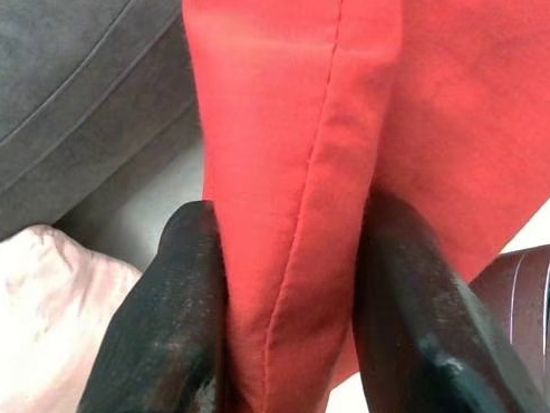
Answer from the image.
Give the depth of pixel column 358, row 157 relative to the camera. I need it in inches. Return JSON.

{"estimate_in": 2.7}

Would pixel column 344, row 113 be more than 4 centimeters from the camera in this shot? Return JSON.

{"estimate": true}

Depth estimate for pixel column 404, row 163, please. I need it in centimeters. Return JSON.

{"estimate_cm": 9.1}

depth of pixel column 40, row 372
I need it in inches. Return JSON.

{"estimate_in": 19.0}

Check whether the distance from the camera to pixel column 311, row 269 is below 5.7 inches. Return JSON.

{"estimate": true}

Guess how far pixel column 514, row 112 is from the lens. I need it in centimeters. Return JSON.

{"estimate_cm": 9.6}

